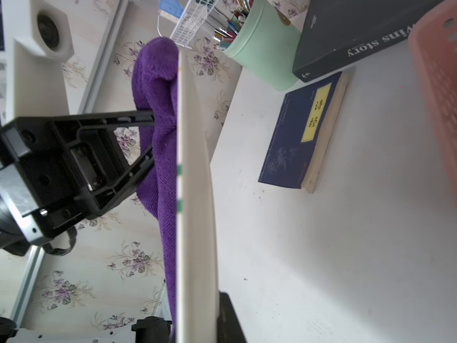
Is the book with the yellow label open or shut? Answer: The book with the yellow label is shut.
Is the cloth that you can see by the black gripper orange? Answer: No, the cloth by the black gripper is purple.
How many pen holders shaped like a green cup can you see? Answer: You can see one green cup holding pens.
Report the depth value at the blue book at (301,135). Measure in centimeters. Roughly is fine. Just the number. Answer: 38
